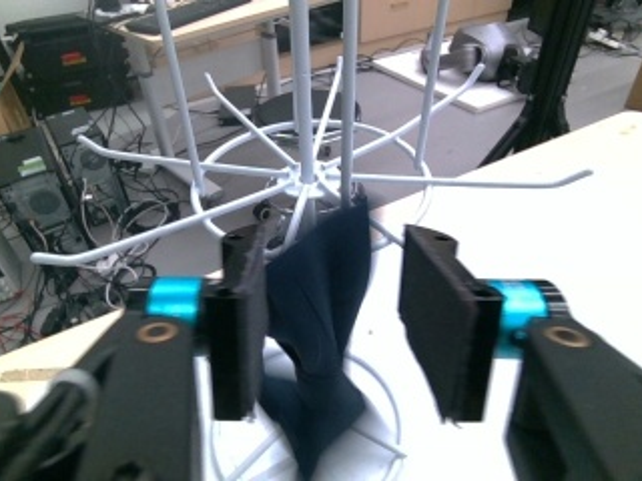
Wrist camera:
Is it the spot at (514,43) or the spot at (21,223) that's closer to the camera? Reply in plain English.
Of the spot at (514,43) and the spot at (21,223), the camera is closer to the spot at (21,223).
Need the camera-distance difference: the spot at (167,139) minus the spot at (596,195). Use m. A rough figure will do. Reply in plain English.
The camera's distance to the spot at (167,139) is greater than its distance to the spot at (596,195) by 1.2 metres.
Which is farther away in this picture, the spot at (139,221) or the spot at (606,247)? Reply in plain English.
Seen from the camera, of the spot at (139,221) and the spot at (606,247) the further one is the spot at (139,221).
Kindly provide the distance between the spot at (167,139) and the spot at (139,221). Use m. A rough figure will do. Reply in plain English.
The actual distance between the spot at (167,139) and the spot at (139,221) is close to 0.4 metres.
